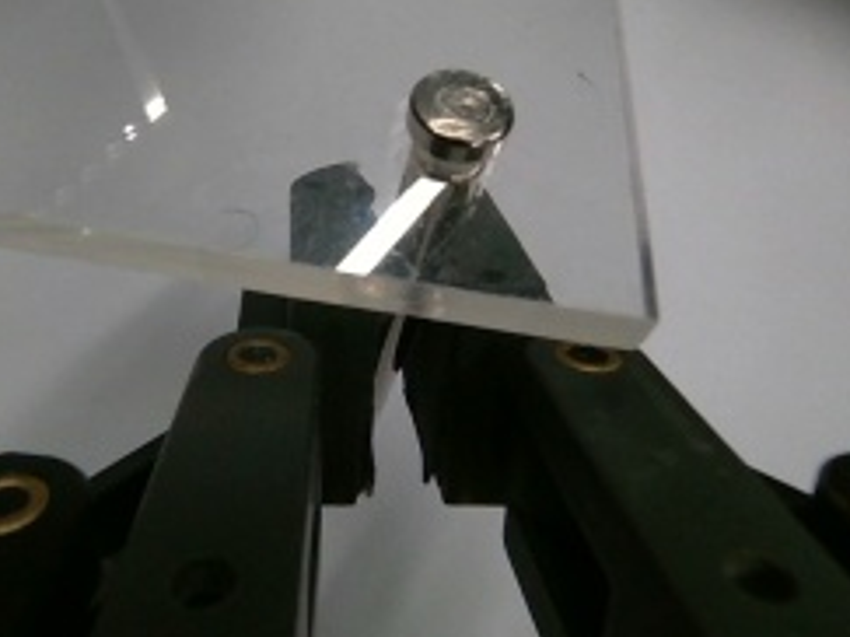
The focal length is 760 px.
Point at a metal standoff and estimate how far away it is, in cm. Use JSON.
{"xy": [459, 117], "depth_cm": 8.6}
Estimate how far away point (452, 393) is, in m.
0.080
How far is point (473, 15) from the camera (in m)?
0.182
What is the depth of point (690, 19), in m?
0.213
